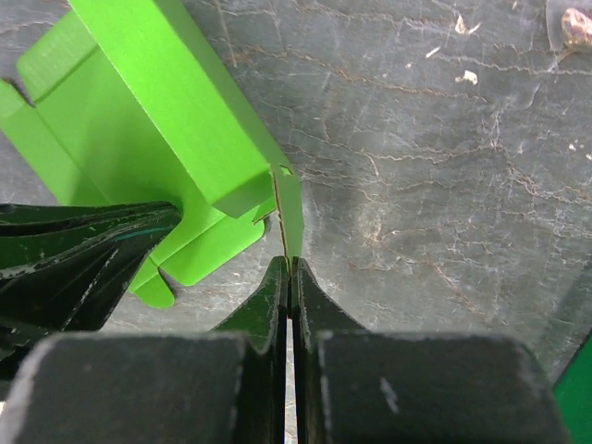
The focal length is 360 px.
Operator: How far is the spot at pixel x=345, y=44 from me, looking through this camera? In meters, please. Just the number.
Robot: 0.187
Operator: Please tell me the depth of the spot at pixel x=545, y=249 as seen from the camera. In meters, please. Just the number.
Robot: 0.197
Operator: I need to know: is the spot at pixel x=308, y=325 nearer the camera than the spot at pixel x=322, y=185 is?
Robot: yes
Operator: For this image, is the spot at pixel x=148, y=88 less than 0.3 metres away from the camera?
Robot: yes
